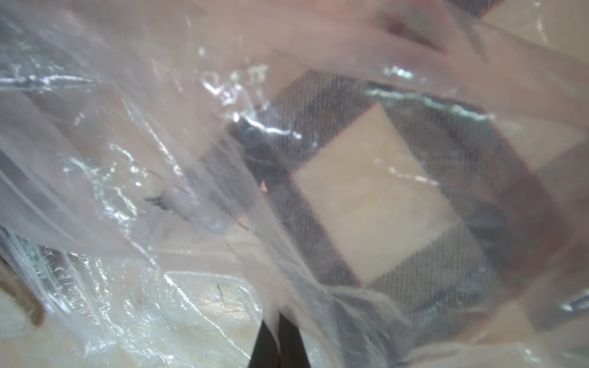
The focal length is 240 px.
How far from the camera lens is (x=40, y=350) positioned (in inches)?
9.19

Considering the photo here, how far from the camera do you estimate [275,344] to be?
74mm

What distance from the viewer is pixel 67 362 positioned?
0.229 m

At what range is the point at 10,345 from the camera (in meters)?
0.238

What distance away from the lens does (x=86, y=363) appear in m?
0.224
